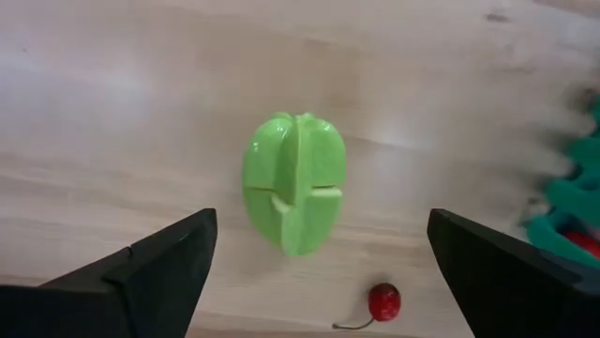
Please give the three-axis offset from the jaws to the light green fruit. (in inches) Number only. Positive means right and down and forward. Answer: (-0.6, -0.2, 1.2)
